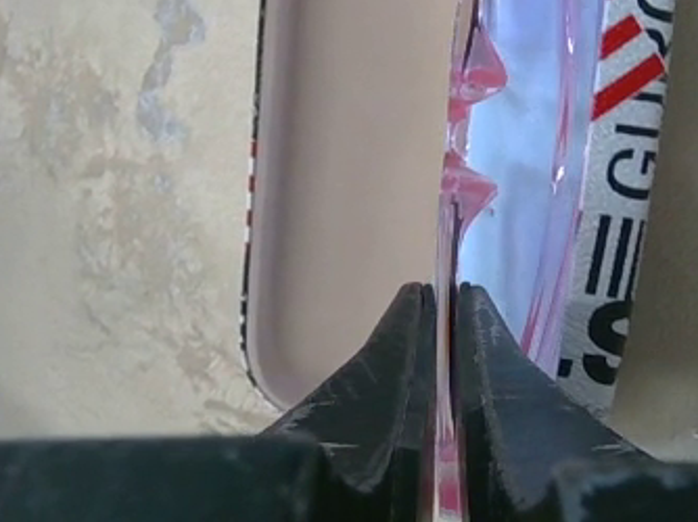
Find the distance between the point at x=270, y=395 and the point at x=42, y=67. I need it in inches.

8.8

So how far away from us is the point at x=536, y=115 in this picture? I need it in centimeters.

14.8

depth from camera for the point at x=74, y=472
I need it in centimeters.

3.6

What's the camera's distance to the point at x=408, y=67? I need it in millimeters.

200

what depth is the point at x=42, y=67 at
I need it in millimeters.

365

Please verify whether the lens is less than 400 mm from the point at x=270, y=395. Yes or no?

Yes.

